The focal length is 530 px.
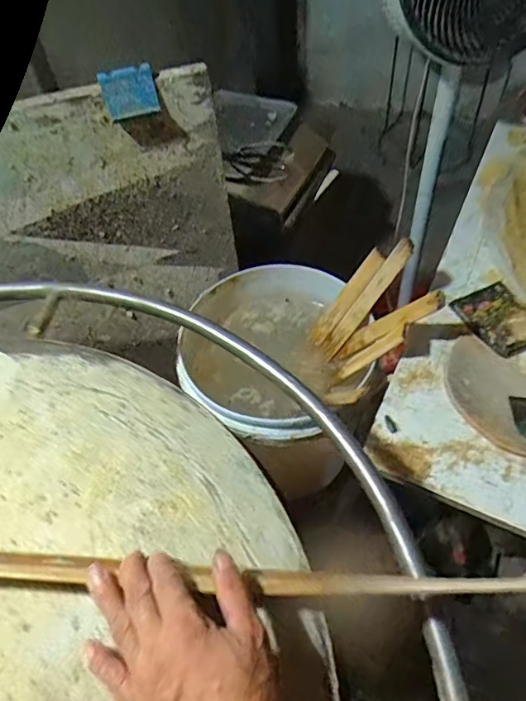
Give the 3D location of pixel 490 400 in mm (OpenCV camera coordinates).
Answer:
(285, 63, 660)

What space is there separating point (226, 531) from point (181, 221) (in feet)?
1.807

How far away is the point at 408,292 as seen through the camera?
4.867 ft

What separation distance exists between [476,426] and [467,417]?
1.6cm

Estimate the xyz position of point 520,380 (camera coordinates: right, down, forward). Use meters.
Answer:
(0.330, 0.039, 0.676)

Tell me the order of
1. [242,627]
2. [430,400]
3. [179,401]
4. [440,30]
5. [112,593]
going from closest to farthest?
[242,627], [112,593], [179,401], [430,400], [440,30]

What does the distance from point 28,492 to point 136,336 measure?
531 millimetres

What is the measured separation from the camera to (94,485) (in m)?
0.443

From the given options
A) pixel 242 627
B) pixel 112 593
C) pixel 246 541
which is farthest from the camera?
pixel 246 541

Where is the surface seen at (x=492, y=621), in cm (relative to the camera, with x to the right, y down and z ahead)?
(48.0, 56.6, 110.3)

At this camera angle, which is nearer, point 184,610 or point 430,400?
point 184,610

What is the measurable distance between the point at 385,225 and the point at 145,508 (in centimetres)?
125.0

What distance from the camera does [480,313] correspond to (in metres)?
0.755

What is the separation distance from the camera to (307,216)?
1.398 meters

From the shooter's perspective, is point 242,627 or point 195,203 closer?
point 242,627

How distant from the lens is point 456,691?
0.373 m

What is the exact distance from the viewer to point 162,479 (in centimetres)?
44.3

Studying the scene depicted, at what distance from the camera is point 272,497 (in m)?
0.431

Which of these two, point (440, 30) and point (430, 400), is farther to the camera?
point (440, 30)

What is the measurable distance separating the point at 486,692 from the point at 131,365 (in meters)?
1.045

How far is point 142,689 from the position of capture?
31.4 cm

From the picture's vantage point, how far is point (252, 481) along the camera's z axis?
44.0 centimetres

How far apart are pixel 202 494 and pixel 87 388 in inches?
6.18
